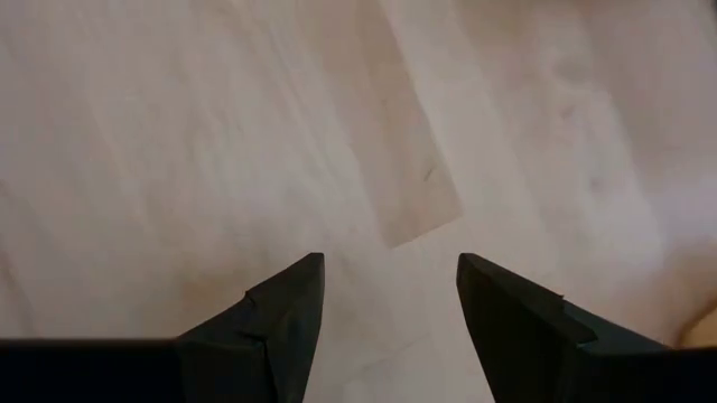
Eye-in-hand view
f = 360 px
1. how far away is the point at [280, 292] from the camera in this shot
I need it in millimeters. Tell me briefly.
Roughly 75 mm.
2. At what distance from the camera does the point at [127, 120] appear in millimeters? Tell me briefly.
About 151 mm.
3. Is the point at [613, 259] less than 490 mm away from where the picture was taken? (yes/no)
yes
